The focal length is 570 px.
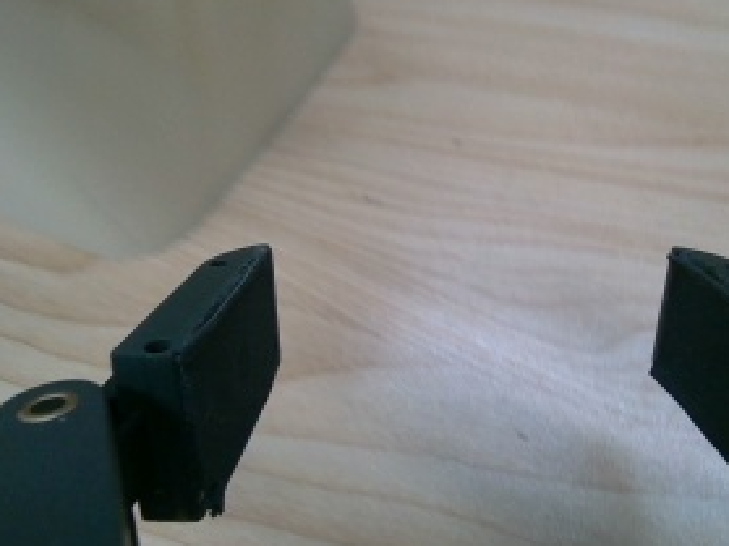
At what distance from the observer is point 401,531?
0.122m

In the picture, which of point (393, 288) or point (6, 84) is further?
point (393, 288)

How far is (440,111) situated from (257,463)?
0.123 meters

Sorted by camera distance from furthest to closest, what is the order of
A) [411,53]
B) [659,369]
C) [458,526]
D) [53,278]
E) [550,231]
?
[411,53], [53,278], [550,231], [458,526], [659,369]

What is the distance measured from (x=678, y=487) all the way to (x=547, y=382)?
3.5cm

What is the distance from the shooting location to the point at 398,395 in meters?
0.138

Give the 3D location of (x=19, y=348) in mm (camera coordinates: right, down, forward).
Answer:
(-97, 21, 170)

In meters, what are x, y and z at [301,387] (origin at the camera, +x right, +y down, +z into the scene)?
(-0.015, 0.029, 0.145)

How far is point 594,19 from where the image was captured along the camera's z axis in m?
0.200

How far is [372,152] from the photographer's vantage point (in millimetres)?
184

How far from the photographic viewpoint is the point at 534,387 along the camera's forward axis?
0.132m

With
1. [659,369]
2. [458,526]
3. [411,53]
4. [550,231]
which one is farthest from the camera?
[411,53]

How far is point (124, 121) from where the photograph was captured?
14.7cm

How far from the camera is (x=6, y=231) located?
0.647 feet

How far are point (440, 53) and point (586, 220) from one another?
0.295ft

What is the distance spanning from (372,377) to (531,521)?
1.93 inches

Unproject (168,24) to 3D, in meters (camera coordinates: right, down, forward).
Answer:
(-0.048, -0.062, 0.145)

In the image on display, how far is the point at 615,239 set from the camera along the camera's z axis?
0.489 ft

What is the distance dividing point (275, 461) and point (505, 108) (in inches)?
5.05

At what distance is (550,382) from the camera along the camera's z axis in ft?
0.433

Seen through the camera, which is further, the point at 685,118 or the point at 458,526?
the point at 685,118

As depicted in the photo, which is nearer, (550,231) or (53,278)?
(550,231)

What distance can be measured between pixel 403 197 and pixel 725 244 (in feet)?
0.295
